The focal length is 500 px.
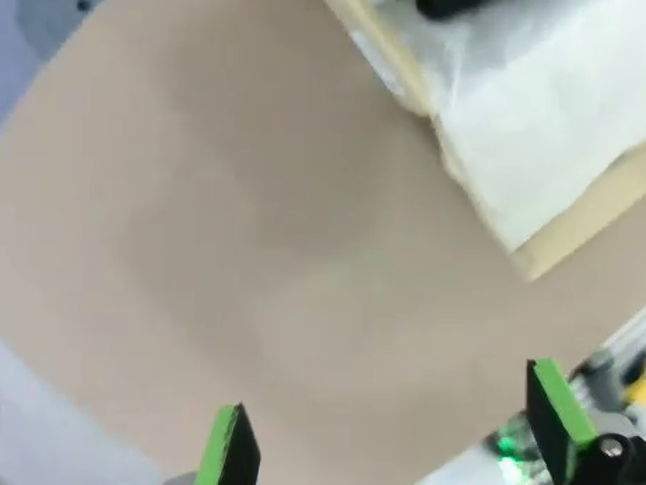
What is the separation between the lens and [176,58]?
375mm

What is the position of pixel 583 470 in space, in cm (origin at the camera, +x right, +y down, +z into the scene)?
(4.6, 4.1, 7.6)

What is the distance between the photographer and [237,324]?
476 mm

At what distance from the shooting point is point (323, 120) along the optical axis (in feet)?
1.32

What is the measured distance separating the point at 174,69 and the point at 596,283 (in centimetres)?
46.3

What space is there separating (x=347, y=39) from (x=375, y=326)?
0.27 m

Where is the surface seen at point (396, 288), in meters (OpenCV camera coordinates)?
(0.069, 0.043, 0.470)

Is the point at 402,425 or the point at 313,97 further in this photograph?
the point at 402,425

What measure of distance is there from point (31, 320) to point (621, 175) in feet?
1.99

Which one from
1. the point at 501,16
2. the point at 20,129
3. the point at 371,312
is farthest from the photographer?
the point at 371,312

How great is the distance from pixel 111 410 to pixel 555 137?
521mm

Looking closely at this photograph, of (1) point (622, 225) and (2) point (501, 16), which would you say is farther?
(1) point (622, 225)

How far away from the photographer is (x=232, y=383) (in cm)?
50.5

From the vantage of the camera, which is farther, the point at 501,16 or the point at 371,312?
the point at 371,312

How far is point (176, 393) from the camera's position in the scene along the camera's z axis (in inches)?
19.96

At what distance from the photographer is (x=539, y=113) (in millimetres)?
322

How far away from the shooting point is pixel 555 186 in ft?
1.32

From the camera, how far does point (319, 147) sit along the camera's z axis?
1.353 ft

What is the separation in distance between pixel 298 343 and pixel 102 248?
8.20 inches

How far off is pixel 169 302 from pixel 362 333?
18.9 centimetres

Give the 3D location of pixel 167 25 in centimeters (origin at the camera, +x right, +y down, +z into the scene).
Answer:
(-12.6, -17.1, 36.5)

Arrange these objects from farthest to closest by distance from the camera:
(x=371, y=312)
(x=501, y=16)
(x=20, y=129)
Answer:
(x=371, y=312)
(x=20, y=129)
(x=501, y=16)

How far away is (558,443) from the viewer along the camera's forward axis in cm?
9.4
